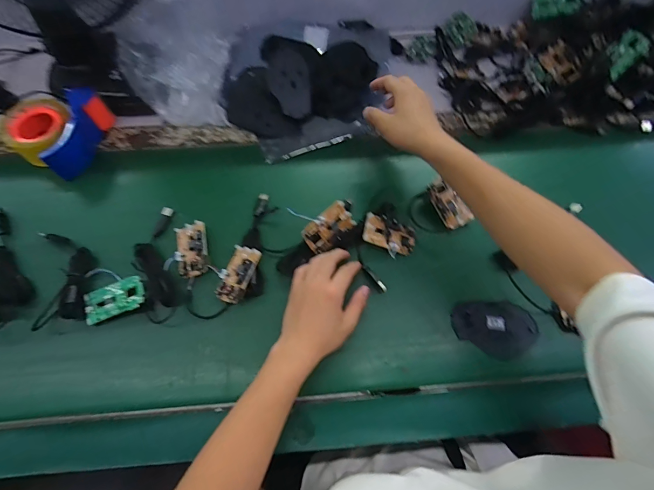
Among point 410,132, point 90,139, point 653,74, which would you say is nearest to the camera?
point 410,132

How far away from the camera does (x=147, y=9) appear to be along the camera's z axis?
0.573 metres

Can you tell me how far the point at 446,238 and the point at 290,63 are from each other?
392 mm

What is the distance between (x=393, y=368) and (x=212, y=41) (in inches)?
22.05

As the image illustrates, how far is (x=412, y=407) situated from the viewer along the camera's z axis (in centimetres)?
43.9

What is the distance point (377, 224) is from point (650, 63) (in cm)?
61.7

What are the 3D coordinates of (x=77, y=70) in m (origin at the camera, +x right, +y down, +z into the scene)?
(-0.456, -0.319, 0.637)

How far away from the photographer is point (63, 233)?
548mm

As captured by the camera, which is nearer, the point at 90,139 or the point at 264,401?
the point at 264,401

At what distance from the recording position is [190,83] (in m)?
0.536

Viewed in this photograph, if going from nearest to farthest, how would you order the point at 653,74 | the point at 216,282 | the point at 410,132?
the point at 410,132 → the point at 216,282 → the point at 653,74

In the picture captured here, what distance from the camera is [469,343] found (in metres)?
0.465

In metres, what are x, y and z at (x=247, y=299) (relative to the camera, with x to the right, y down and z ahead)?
(-0.111, 0.076, 0.489)

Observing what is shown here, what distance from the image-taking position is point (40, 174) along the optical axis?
0.604 m

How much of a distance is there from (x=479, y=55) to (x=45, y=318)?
34.11 inches

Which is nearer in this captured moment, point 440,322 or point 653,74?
point 440,322

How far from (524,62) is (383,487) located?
743mm

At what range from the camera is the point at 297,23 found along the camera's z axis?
2.128 ft

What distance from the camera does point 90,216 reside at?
1.908ft

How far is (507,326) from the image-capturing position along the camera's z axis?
467 mm

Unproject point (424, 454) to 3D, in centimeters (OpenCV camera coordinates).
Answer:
(13.7, 29.5, 49.2)

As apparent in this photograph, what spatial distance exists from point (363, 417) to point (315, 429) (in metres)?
0.061

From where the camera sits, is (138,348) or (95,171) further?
(95,171)
